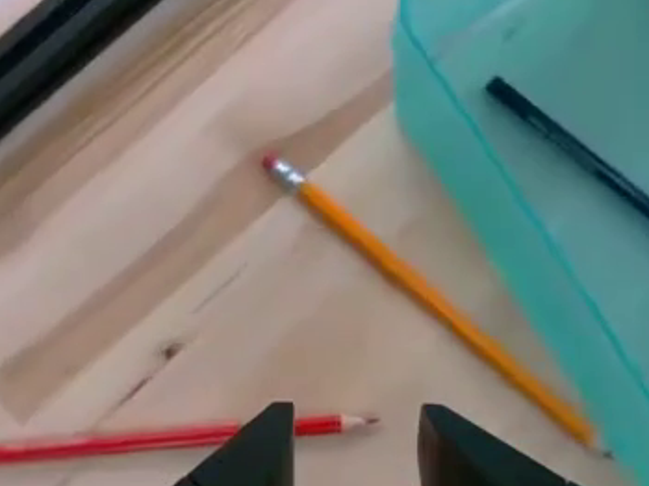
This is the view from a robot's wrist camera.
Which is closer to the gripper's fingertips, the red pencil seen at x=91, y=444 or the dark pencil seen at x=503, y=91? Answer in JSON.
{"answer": "red pencil"}
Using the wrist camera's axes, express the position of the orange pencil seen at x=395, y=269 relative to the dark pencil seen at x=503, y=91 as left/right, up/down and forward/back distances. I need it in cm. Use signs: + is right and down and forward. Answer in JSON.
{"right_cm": -4.6, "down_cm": 7.5, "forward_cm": -0.3}
